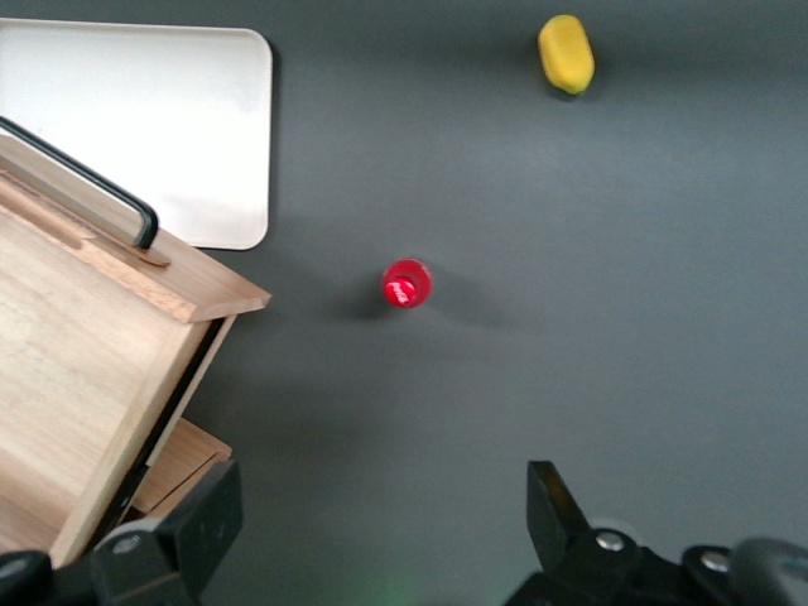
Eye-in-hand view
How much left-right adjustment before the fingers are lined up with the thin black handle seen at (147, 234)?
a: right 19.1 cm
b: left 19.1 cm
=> b
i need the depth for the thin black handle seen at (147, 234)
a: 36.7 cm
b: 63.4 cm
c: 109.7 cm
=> a
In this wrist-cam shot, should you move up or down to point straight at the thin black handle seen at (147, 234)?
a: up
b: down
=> a
